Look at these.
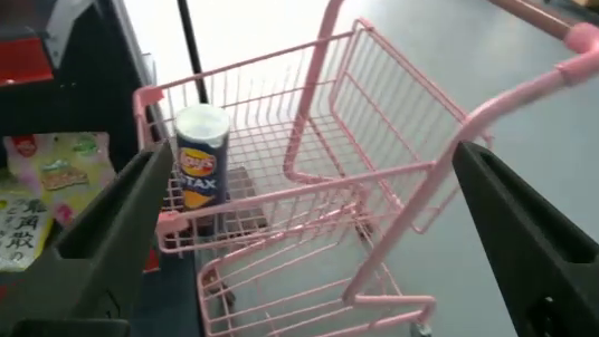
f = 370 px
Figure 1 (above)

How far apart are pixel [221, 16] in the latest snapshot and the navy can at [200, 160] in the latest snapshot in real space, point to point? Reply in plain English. Just about 2.24 m.
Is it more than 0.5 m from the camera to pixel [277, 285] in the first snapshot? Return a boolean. true
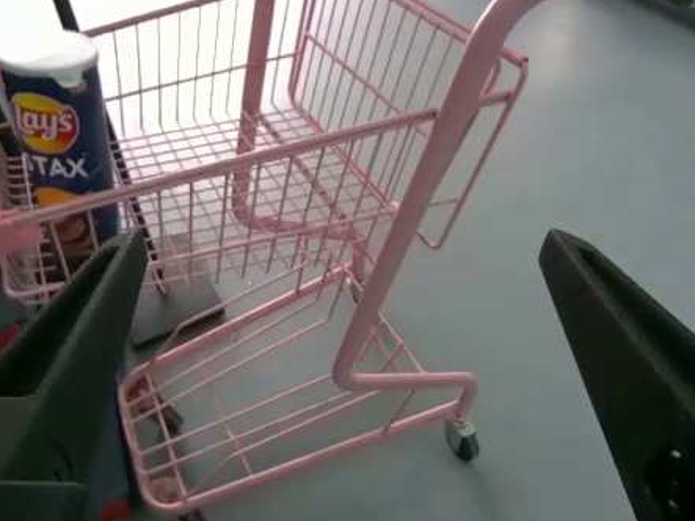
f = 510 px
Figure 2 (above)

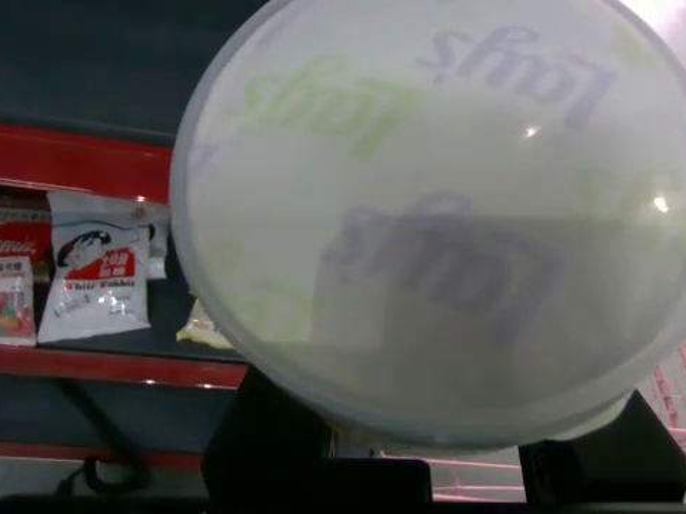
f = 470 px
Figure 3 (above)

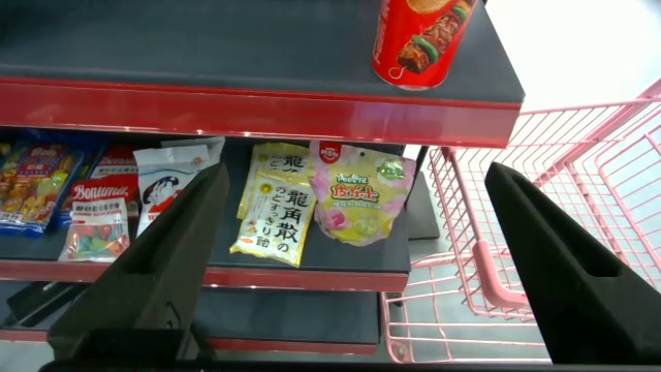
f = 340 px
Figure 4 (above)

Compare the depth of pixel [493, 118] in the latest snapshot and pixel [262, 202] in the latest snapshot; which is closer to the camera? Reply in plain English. Pixel [493, 118] in the latest snapshot is nearer the lens.
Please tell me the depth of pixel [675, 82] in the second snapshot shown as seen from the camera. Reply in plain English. Somewhere near 2.15 m.
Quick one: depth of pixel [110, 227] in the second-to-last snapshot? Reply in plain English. Somewhere near 0.71 m.
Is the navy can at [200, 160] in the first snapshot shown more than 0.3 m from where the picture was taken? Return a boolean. true
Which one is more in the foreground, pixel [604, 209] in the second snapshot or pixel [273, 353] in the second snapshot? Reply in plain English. Pixel [273, 353] in the second snapshot is closest.
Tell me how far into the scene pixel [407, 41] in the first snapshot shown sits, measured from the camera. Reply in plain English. Looks like 2.28 m.
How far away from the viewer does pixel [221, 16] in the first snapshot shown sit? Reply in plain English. Roughly 2.40 m from the viewpoint.
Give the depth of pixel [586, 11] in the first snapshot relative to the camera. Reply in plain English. Close to 2.41 m.
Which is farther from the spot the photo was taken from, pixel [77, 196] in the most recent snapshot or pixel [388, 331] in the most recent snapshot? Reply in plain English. Pixel [388, 331] in the most recent snapshot, I'd say.
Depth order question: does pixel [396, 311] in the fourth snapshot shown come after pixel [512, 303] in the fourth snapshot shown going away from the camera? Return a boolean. true
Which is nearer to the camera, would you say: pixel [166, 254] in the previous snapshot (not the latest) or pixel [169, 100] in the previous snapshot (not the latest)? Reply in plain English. It's pixel [169, 100] in the previous snapshot (not the latest).
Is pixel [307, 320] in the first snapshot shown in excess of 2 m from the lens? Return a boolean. false
